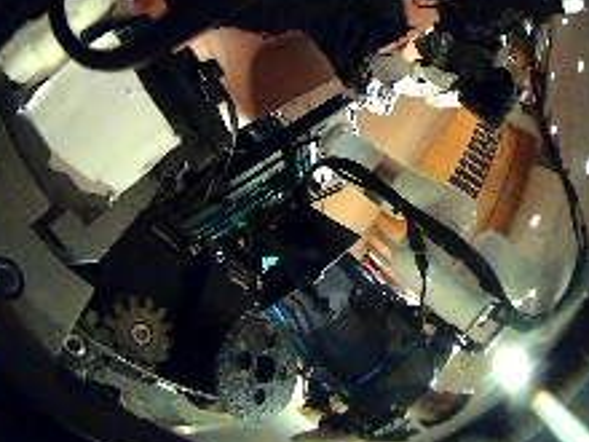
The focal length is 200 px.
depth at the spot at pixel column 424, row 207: 12.0 in
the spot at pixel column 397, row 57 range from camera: 21.9 in
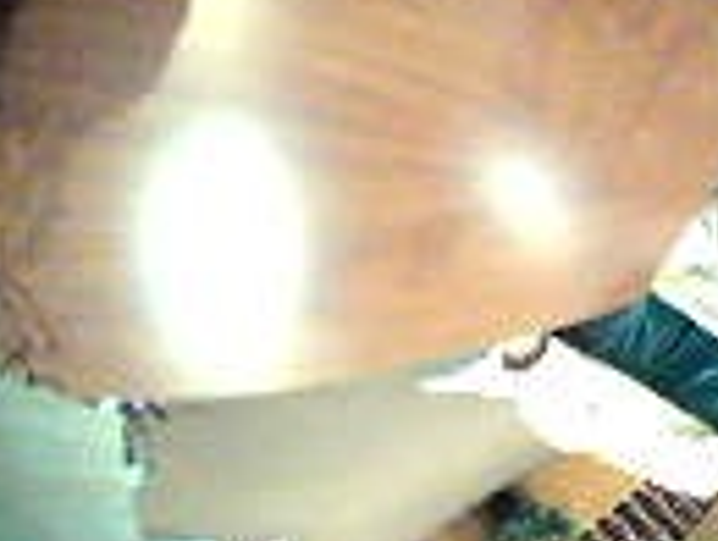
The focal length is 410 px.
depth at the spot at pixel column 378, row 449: 87.8 in
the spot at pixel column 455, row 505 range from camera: 145.1 in
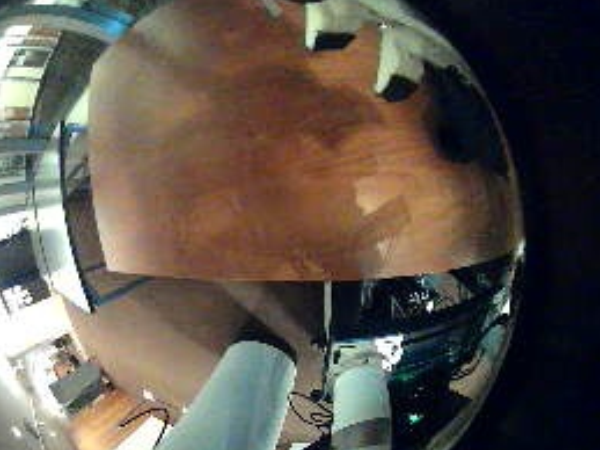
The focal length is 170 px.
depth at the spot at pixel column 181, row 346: 43.8 in
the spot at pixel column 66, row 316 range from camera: 51.3 in
